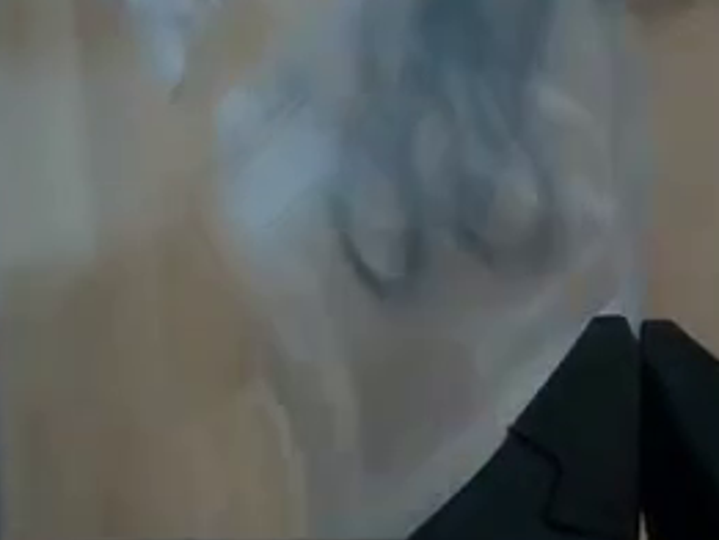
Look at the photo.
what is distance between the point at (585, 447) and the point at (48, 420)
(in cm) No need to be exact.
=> ~35 cm
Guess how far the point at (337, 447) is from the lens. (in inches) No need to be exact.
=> ~9 in
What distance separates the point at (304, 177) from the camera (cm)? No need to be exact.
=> ~26 cm
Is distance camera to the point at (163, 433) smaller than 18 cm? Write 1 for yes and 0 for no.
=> 0
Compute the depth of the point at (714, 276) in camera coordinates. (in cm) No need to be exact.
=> ~15 cm
